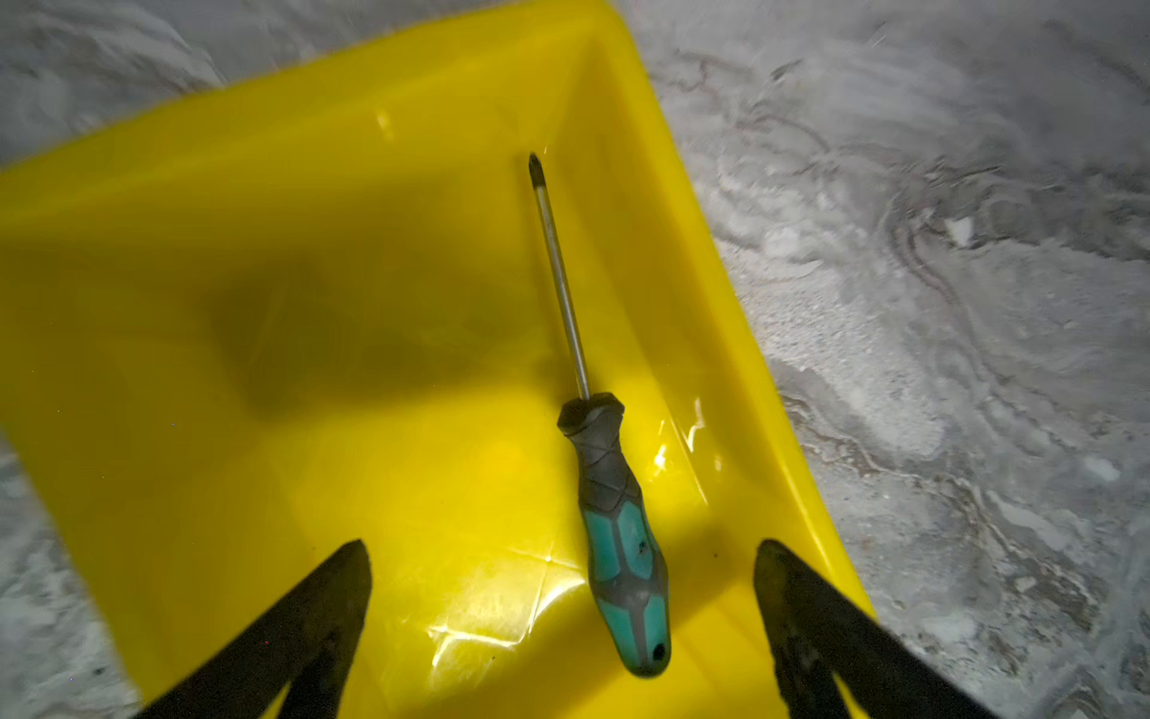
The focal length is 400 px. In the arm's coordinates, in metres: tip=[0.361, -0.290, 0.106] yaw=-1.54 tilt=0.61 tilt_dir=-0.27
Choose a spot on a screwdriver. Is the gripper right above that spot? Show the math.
Screwdriver: pixel (625, 558)
Where the gripper would land: (526, 493)
Error right in the picture ≈ 0.033 m
Error up in the picture ≈ -0.017 m
Picture right, in the arm's axes = (cos(yaw), sin(yaw)) = (cos(-1.54), sin(-1.54)) = (0.031, -1.000)
Picture up, in the arm's axes = (-sin(yaw), cos(yaw)) = (1.000, 0.031)
Move = error right * picture right + error up * picture up = 0.033 * (0.031, -1.000) + (-0.017) * (1.000, 0.031) = (-0.016, -0.034) m
Goal = tip + move = (0.361, -0.290) + (-0.016, -0.034) = (0.345, -0.324) m
Length of the move = sqrt((-0.016)^2 + (-0.034)^2) = 0.038 m
Lined up (within 0.02 m)? 0.038 >= 0.02, so no
